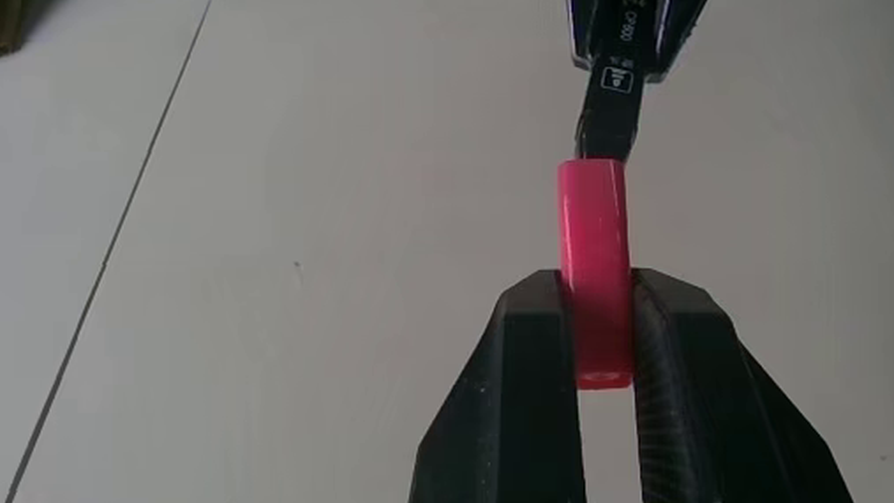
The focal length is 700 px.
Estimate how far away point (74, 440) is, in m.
0.184
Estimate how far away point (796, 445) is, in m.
0.065
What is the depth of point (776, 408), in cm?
6.8
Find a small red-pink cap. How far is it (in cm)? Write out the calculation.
Pixel: (595, 263)
Edge pixels: (588, 160), (603, 389)
Span in the image = √((603 − 588)² + (389 − 160)²) = 229 px
Actual span ≈ 3.2 cm
Depth = focal length × actual span / span in the image = 700 × 3.2 / 229 = 9.8 cm
